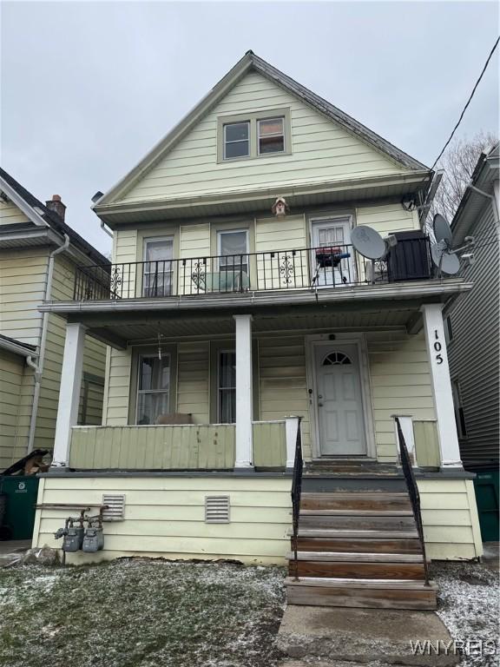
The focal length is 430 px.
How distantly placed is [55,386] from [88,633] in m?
7.06

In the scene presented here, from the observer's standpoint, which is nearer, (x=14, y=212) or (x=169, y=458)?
(x=169, y=458)

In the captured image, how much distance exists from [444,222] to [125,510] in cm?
687

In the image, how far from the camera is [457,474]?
19.7 ft

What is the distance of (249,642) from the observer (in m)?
3.64

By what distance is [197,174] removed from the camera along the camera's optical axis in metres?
9.43

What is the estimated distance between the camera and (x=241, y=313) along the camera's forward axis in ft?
23.4

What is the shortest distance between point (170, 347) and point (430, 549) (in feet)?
18.9

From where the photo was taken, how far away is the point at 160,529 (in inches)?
252

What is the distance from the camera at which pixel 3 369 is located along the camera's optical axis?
8883 millimetres

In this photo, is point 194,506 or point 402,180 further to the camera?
point 402,180

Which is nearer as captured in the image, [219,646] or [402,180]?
[219,646]

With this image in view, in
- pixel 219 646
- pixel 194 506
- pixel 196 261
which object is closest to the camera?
pixel 219 646

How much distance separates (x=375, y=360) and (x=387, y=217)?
2.84m

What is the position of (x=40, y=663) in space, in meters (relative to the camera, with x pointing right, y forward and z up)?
(-1.68, 3.46, -2.64)

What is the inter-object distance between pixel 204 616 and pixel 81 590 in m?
1.83

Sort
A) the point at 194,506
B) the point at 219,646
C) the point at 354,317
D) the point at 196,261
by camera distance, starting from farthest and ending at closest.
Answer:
the point at 196,261 > the point at 354,317 > the point at 194,506 > the point at 219,646

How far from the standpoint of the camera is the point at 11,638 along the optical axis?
3893 millimetres

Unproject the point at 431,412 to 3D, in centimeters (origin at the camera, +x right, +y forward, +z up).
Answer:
(323, 766, -140)

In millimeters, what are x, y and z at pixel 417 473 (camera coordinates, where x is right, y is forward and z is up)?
(2376, 6098, -1983)

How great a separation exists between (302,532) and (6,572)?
4015mm

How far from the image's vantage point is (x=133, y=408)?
8.67 m

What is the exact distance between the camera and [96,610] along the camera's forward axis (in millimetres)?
4438
